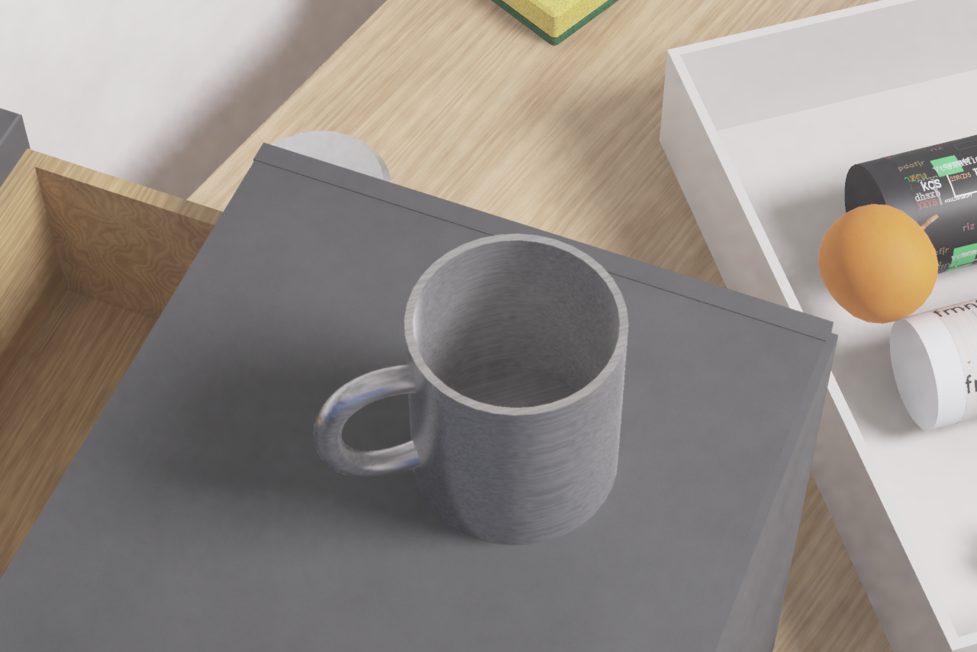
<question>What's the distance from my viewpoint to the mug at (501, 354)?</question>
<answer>34.4in</answer>
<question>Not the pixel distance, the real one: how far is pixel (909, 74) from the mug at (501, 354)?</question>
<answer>20.4in</answer>
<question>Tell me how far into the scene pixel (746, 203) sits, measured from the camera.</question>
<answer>46.2in</answer>
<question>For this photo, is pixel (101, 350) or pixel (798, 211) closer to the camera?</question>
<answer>pixel (101, 350)</answer>
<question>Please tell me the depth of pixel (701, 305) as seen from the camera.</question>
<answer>35.7in</answer>
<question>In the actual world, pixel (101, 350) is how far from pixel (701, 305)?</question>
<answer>11.6in</answer>
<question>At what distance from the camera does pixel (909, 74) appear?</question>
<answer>51.5in</answer>
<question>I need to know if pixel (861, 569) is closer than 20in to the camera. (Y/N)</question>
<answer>N</answer>
